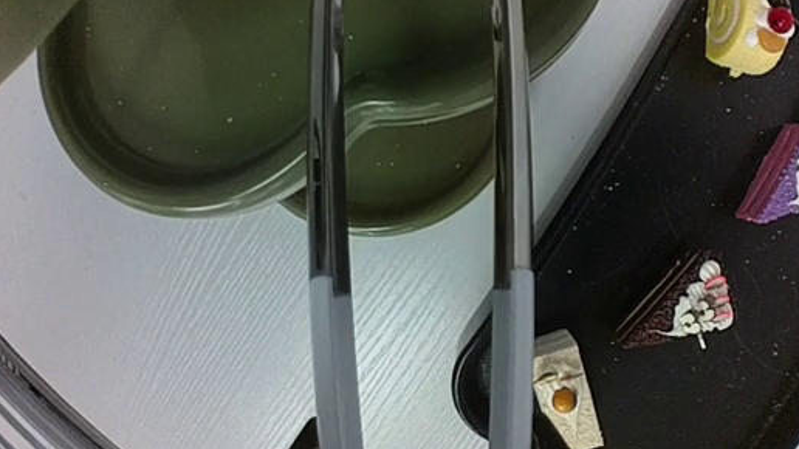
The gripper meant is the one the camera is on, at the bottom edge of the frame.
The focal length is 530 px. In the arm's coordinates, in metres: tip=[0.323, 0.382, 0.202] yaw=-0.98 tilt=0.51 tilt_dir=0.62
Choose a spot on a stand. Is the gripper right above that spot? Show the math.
Stand: at (180, 109)
Going straight down, the gripper lands at: (435, 278)
Offset right in the picture ~ -0.084 m
Offset up in the picture ~ 0.078 m
Picture right, in the arm's axes = (cos(yaw), sin(yaw)) = (cos(-0.98), sin(-0.98)) = (0.557, -0.830)
Picture up, in the arm's axes = (-sin(yaw), cos(yaw)) = (0.830, 0.557)
Move = offset right * picture right + offset up * picture up = -0.084 * (0.557, -0.830) + 0.078 * (0.830, 0.557) = (0.018, 0.113) m
New position = tip + move = (0.323, 0.382) + (0.018, 0.113) = (0.341, 0.495) m
Length of the move = sqrt(0.018**2 + 0.113**2) = 0.114 m
Lined up (within 0.02 m)? 0.114 >= 0.02, so no
